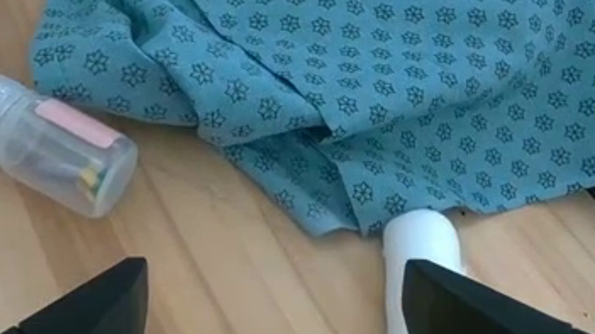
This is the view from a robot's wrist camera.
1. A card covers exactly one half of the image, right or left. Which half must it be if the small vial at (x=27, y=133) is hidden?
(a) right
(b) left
b
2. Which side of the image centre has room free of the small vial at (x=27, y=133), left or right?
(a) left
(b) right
b
